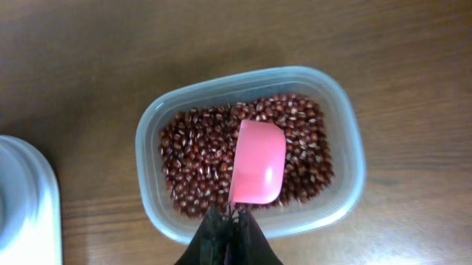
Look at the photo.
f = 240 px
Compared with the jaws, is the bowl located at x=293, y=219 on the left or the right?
Right, I think.

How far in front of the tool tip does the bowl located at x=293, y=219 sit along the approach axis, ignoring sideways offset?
Approximately 0.058 meters.

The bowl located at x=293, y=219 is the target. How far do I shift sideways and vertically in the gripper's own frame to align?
It's 0.043 meters right and 0.057 meters down.

